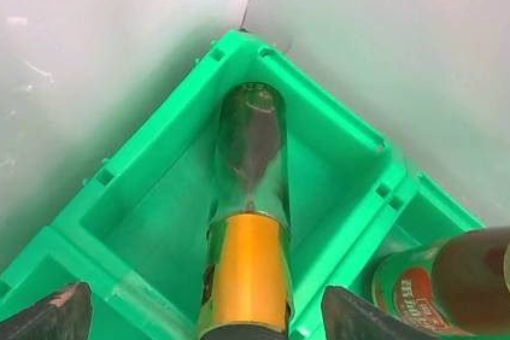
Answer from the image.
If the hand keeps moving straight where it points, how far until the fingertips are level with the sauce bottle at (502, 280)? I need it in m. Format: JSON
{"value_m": 0.029}
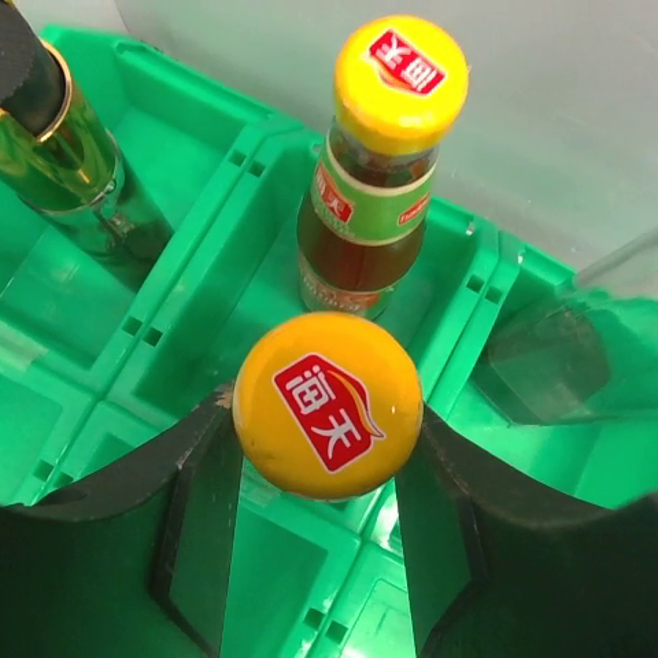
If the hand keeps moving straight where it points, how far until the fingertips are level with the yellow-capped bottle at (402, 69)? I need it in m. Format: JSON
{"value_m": 0.048}
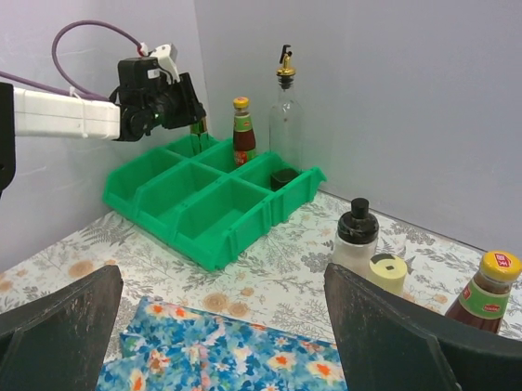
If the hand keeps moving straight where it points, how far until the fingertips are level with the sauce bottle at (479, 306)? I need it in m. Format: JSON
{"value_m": 0.096}
